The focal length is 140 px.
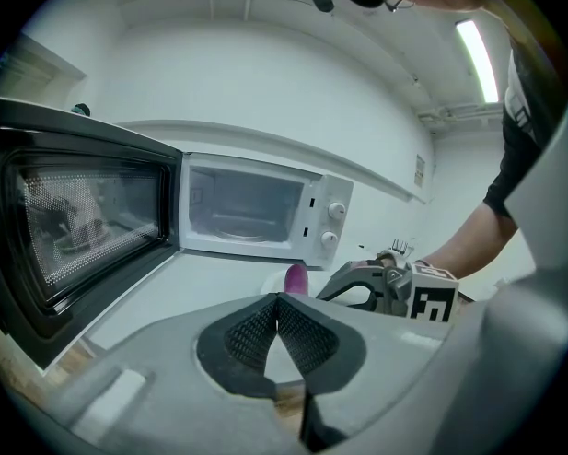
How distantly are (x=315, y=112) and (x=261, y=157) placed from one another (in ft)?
2.45

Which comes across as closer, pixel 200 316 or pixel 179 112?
pixel 200 316

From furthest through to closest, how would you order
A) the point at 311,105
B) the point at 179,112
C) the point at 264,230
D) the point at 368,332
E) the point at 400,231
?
the point at 400,231, the point at 311,105, the point at 179,112, the point at 264,230, the point at 368,332

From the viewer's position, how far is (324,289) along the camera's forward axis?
0.21 m

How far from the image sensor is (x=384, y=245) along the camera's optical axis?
2.20 meters

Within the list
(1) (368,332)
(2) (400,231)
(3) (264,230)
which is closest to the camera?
(1) (368,332)

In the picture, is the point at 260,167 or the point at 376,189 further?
the point at 376,189

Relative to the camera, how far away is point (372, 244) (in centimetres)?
208.7

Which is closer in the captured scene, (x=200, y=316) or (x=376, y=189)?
(x=200, y=316)

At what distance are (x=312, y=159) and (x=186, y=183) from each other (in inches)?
57.18

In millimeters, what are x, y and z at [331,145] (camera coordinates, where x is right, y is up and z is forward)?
(525, 895, 1343)

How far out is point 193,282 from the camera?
0.24m

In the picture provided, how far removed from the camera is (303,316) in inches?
2.90

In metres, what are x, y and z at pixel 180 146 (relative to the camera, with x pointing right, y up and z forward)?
(-1.014, 0.797, 1.062)

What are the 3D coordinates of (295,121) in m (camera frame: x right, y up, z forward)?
(0.125, 1.055, 1.178)

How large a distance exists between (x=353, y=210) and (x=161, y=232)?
1.97 meters

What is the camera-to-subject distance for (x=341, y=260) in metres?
0.49

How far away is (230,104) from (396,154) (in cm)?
228.7

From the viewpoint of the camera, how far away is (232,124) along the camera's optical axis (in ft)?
3.44

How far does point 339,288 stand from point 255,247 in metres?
0.24

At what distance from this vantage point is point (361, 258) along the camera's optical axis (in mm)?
547

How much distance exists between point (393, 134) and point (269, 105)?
1.85 meters

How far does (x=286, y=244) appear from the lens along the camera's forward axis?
40.5 centimetres
